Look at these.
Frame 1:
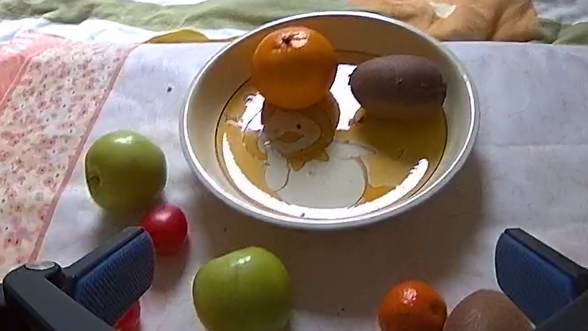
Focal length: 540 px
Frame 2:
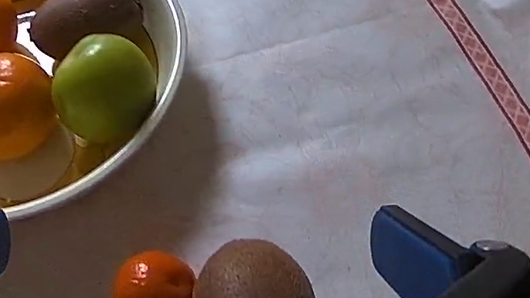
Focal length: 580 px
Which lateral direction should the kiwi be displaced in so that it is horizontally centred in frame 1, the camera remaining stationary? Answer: Left.
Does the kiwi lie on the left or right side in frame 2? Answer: Left.
